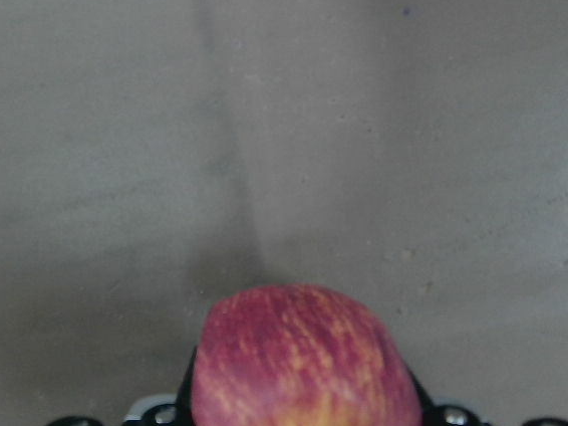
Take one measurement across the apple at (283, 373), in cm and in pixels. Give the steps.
Actual size ≈ 4.9 cm
Opposite edges: (193, 373), (407, 373)
Size in the image = 407 - 193 = 214 px
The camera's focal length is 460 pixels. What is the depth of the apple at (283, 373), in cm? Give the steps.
Distance = focal length · actual size / size in the image = 460 · 4.9 / 214 = 10.5 cm
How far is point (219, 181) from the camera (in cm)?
14.5
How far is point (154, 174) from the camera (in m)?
0.14
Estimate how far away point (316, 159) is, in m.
0.14
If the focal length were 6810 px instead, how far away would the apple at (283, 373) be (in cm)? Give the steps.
Distance = focal length · actual size / size in the image = 6810 · 4.9 / 214 = 155.9 cm
